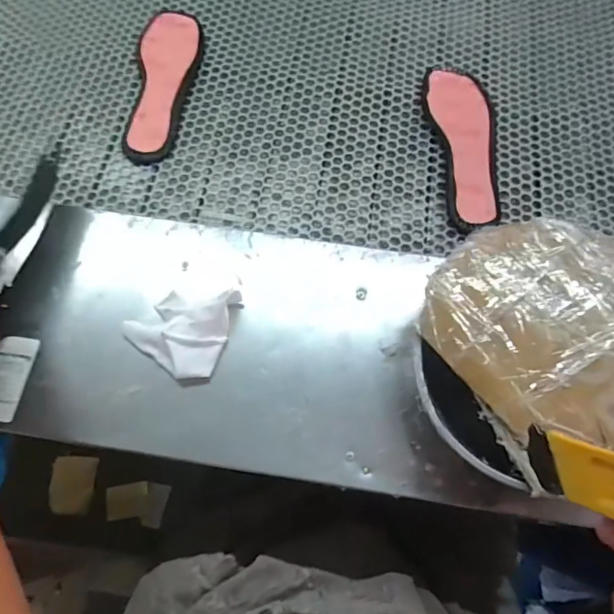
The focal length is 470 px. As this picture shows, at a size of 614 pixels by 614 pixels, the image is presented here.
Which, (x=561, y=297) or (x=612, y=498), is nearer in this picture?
(x=612, y=498)

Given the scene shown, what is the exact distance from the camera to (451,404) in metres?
0.403

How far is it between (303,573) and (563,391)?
31.1cm

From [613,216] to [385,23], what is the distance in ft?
1.321

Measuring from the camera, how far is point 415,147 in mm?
594

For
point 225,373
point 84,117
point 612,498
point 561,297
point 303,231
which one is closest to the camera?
point 612,498

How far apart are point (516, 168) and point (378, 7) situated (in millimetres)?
320

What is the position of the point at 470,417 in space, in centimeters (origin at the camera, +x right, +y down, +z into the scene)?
(13.4, 9.1, 38.9)

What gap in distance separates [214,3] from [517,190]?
0.503 meters

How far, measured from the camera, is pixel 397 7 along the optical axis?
0.683 metres

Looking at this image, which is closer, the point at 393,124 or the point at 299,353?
the point at 299,353

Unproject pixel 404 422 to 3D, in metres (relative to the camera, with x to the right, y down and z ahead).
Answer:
(0.091, 0.107, 0.442)

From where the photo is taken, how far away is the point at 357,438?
0.434 meters

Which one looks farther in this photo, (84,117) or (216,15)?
(216,15)

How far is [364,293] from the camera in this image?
1.592 feet

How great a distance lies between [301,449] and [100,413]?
18.9 centimetres

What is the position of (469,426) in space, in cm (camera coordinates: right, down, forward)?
(13.5, 9.8, 39.1)

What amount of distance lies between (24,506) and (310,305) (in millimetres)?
944

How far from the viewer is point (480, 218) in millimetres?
532

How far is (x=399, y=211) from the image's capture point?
0.556 m

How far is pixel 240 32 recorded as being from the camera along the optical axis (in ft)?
2.178

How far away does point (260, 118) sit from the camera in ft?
1.992

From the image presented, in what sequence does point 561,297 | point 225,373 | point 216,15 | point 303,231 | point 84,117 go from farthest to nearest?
point 216,15 > point 84,117 > point 303,231 > point 225,373 > point 561,297
